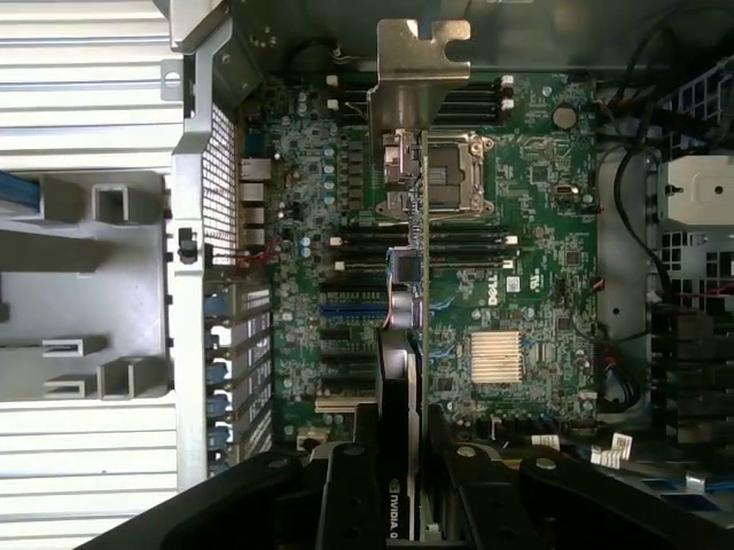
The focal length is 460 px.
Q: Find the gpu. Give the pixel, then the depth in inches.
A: (x=410, y=332), 6 in
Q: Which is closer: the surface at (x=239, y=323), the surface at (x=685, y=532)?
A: surface at (x=685, y=532)
